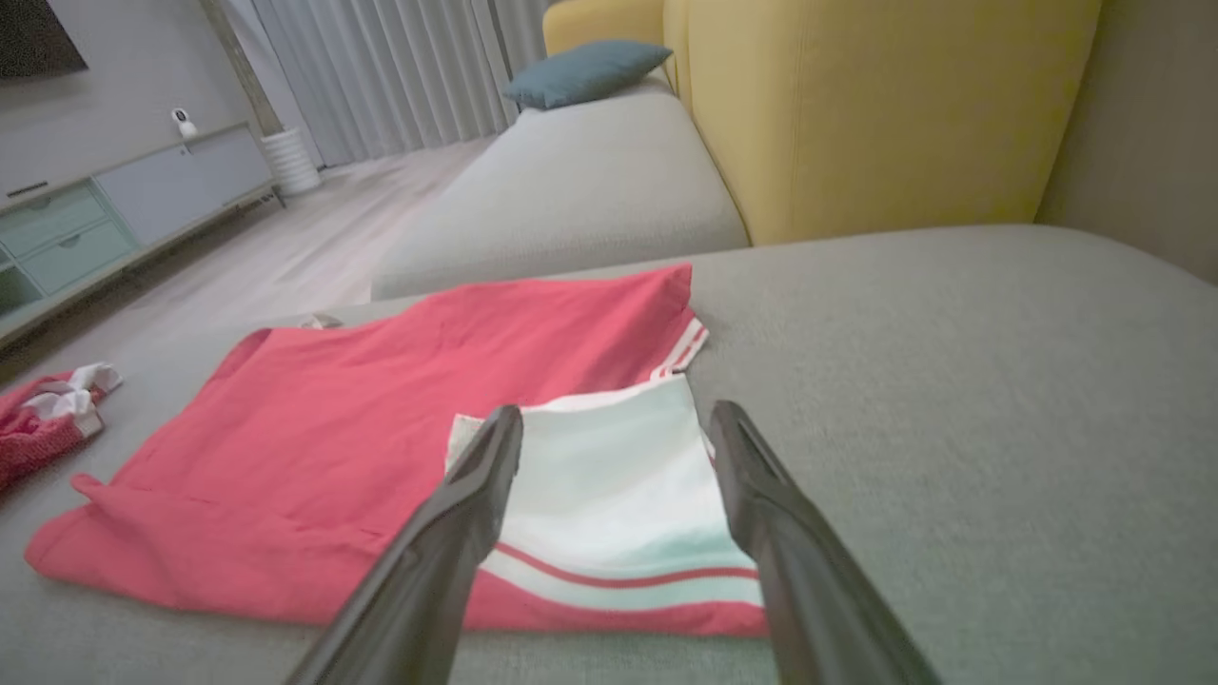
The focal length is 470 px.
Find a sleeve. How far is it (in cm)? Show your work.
Location: (610, 495)
Opposite edges: (616, 630), (624, 389)
Size in the image = sqrt((624 - 616)^2 + (630 - 389)^2) = 241 px
Actual size ≈ 11.4 cm
Distance from the camera = focal length * actual size / size in the image = 470 * 11.4 / 241 = 22.2 cm
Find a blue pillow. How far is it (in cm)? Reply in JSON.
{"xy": [579, 72], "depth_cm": 150.5}
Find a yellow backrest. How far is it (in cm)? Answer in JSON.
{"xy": [874, 106], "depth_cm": 45.3}
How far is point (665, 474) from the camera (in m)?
0.23
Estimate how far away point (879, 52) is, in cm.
42.7
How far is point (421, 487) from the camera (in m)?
0.26
